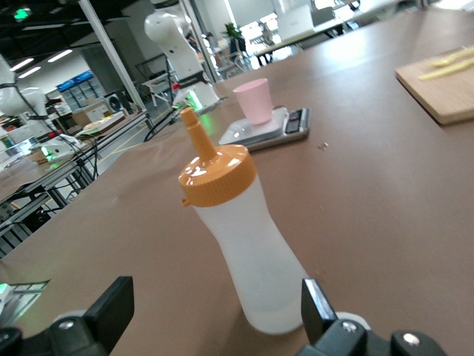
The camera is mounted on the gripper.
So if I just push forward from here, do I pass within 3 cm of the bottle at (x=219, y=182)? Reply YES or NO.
NO
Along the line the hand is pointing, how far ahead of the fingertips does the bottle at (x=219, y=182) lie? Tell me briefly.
Still 2.2 cm.
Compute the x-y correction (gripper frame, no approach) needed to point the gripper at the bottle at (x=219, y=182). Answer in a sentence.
Move 0.1 cm to the left and 5.6 cm up.
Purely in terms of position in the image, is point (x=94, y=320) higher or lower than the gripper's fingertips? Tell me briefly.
Point (x=94, y=320) is lower in the image.
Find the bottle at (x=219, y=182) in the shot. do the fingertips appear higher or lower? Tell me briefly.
In the shot, the fingertips appear lower than the bottle at (x=219, y=182).
